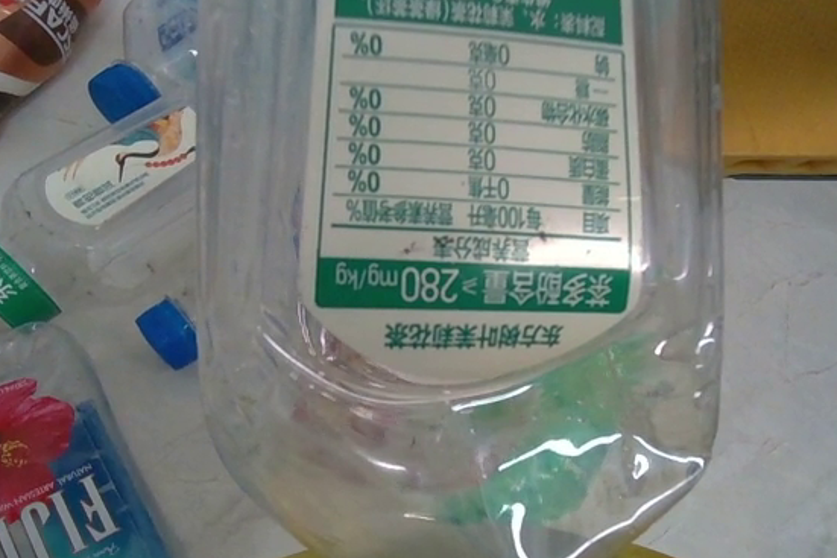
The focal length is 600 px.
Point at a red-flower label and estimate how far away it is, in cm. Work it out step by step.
Location: (25, 424)
Edges: (28, 379), (28, 504)
Apparent size = 504 - 379 = 125 px
True size ≈ 4.7 cm
Depth = focal length × true size / apparent size = 600 × 4.7 / 125 = 22.6 cm
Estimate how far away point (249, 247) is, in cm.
6.7
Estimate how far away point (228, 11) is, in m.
0.068
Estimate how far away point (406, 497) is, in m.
0.065
